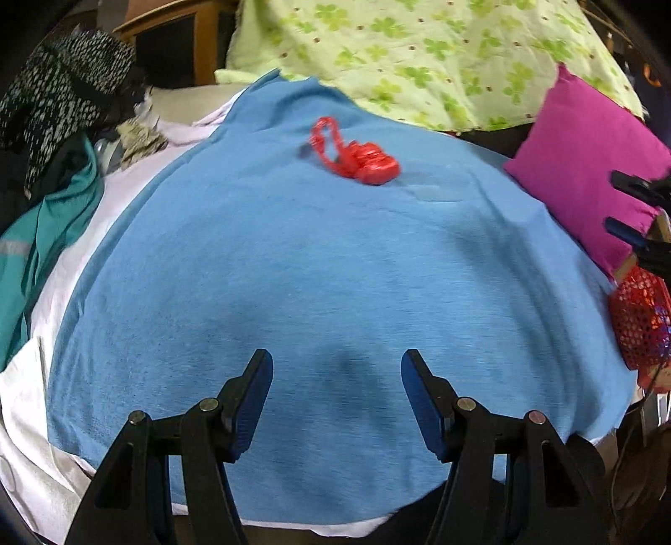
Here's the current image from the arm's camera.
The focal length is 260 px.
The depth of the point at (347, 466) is 14.5 cm.
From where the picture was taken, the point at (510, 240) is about 27.9 cm away.
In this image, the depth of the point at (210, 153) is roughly 35.5 cm.
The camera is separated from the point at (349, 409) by 16.3 cm.
